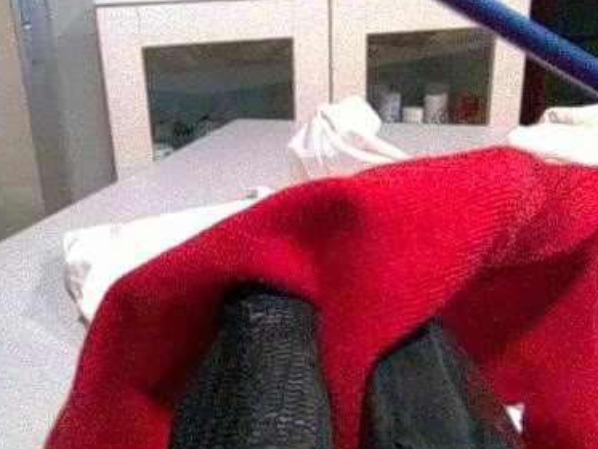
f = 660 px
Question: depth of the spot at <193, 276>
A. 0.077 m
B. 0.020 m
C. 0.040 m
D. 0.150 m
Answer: A. 0.077 m

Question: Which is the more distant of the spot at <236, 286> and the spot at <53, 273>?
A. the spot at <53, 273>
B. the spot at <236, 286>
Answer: A. the spot at <53, 273>

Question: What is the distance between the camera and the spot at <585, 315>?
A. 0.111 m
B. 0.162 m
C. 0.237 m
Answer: A. 0.111 m

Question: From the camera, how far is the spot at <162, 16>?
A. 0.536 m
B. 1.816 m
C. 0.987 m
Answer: C. 0.987 m

